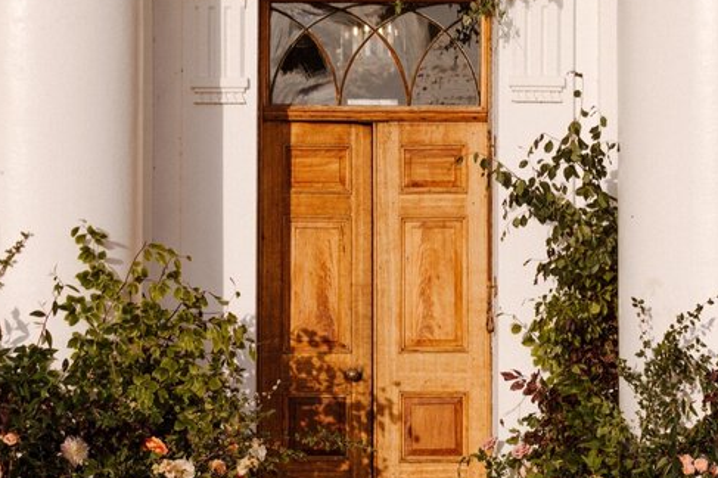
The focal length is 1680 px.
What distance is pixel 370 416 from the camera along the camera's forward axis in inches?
331

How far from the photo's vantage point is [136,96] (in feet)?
24.4

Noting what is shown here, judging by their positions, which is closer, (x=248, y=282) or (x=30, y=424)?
(x=30, y=424)

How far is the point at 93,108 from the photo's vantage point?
23.6ft

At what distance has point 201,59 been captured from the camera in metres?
8.11

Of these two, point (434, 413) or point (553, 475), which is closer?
point (553, 475)

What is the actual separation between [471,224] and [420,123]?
0.57m

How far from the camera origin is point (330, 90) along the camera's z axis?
849 cm

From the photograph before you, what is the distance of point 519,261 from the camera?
8092 millimetres

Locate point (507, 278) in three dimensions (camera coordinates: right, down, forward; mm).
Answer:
(711, 185, 8088)

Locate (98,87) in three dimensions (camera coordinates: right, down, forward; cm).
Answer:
(-112, -65, 721)

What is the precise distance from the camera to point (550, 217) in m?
7.87

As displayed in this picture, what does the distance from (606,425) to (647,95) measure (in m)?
1.43

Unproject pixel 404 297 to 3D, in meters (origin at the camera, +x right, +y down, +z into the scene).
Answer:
(0.23, 0.29, 8.40)

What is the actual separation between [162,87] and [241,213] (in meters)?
0.72

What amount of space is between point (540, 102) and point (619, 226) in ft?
2.82

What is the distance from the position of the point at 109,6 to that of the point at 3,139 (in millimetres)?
730

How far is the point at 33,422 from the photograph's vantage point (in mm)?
6698

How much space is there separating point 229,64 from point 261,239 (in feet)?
2.96

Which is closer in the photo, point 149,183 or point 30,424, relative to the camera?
point 30,424

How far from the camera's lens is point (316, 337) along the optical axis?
8.40 meters
